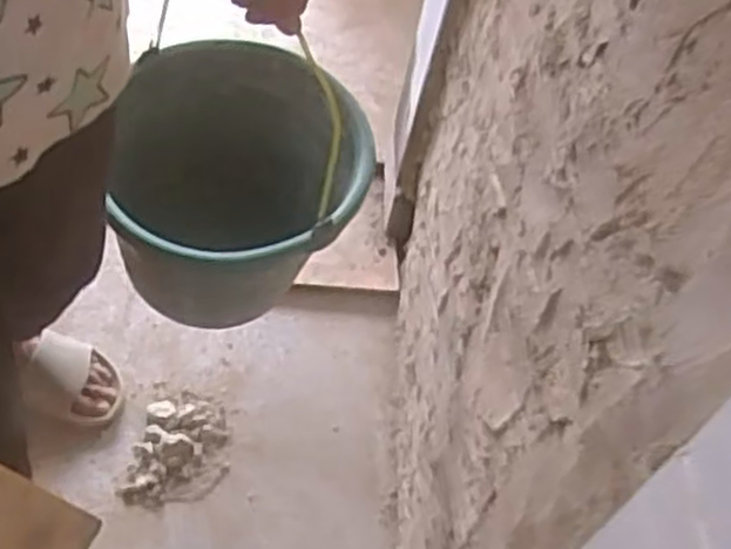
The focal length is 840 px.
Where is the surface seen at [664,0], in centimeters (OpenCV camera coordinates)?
(15.5, -14.6, 47.9)

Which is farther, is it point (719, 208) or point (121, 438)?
point (121, 438)

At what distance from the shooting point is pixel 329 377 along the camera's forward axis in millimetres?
1233

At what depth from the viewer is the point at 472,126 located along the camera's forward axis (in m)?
0.924

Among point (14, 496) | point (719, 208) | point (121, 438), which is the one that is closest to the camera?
point (719, 208)

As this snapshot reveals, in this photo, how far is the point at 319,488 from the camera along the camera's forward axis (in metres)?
1.126

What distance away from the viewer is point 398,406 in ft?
3.887

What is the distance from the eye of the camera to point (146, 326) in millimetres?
1220

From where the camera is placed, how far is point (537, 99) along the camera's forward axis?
0.697 metres

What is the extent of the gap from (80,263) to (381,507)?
557mm

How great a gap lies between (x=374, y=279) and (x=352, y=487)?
1.110 feet

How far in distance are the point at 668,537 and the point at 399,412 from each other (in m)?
0.794

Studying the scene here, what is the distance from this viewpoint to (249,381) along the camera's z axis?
47.11 inches

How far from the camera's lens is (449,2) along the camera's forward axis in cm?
105.0

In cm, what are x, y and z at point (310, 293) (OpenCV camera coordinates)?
(-9.0, 3.0, 130.7)

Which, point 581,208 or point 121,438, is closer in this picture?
point 581,208

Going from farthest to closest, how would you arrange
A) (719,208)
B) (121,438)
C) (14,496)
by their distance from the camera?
1. (121,438)
2. (14,496)
3. (719,208)

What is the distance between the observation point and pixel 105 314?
3.987 ft

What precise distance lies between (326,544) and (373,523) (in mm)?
67

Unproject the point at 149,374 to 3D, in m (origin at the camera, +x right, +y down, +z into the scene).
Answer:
(-0.311, 0.144, 1.173)

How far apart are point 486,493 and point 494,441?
41 mm

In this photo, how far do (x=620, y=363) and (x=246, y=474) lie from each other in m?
0.735
